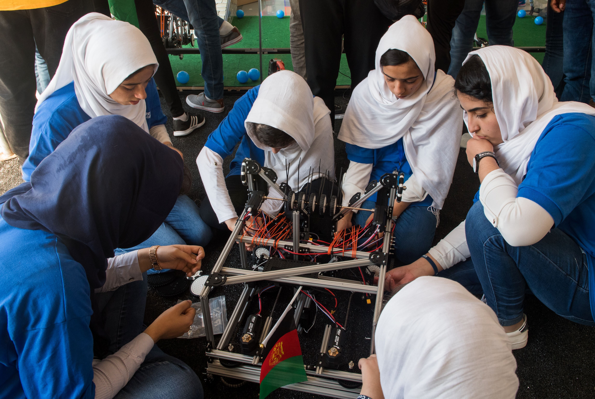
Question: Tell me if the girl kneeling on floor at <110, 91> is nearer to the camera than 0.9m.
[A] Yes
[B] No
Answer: [B] No

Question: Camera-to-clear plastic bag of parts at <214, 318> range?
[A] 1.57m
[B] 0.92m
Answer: [A] 1.57m

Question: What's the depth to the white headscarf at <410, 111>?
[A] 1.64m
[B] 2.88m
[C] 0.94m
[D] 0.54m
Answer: [A] 1.64m

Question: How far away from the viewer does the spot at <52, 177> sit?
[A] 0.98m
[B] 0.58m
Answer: [A] 0.98m

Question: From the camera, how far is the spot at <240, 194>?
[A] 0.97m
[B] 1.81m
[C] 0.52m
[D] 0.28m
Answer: [B] 1.81m

